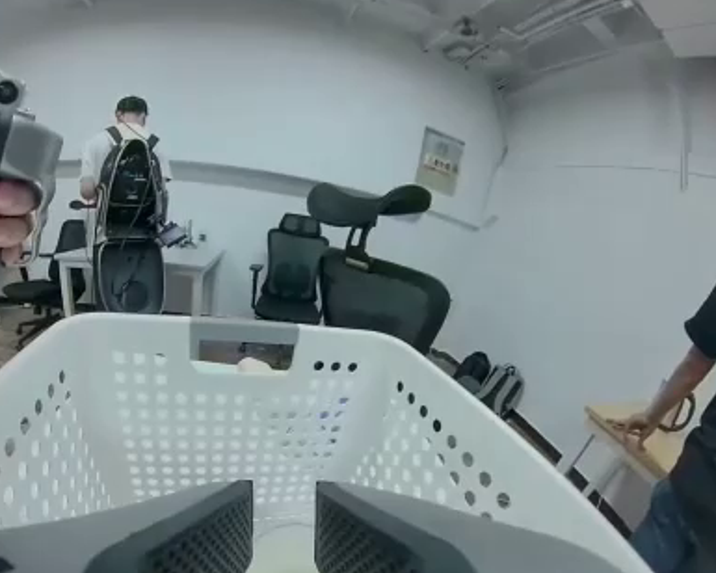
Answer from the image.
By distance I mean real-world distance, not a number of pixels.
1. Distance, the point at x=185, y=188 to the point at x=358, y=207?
Somewhere around 7.1 feet.
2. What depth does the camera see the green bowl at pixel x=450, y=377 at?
I'd need a view that shows the green bowl, and this one doesn't.
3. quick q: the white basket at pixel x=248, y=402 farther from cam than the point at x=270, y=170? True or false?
False.
